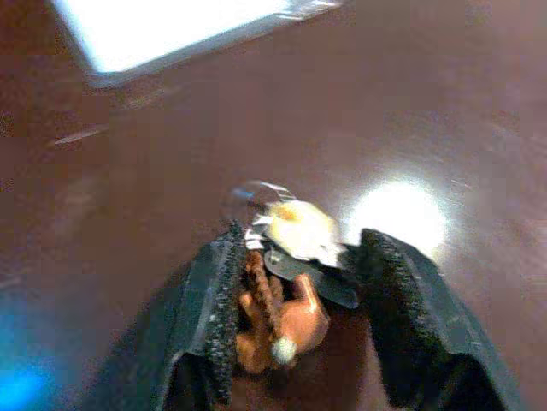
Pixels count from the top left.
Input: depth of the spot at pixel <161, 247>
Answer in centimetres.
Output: 11.1
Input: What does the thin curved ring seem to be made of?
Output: Metal
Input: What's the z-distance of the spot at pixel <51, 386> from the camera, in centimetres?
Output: 9.4
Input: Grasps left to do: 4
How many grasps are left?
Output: 4 grasps
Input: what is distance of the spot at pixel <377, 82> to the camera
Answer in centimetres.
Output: 14.3
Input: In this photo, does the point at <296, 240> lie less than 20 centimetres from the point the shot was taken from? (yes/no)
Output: yes
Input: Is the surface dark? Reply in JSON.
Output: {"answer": "yes"}
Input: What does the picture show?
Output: Two dark gripper fingers reach around a small bundle of orange, cream and metallic items on a shiny dark brown surface.
